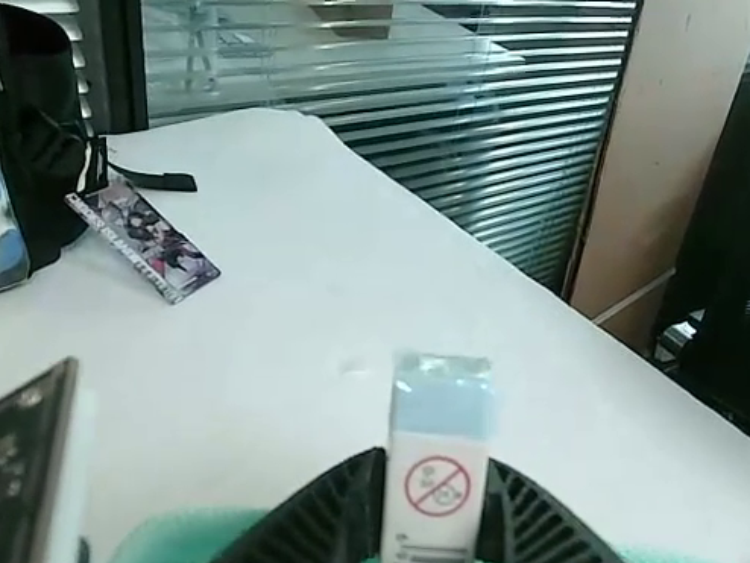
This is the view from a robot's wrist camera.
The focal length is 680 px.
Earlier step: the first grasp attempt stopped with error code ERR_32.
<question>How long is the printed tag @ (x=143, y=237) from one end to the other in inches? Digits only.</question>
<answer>3.5</answer>
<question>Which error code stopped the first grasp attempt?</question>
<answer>ERR_32</answer>
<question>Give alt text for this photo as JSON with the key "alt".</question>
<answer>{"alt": "A gripper holds a small wrapped item above a white table, with a black bag and window blinds behind."}</answer>
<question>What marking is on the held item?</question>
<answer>A red circle with a diagonal slash</answer>
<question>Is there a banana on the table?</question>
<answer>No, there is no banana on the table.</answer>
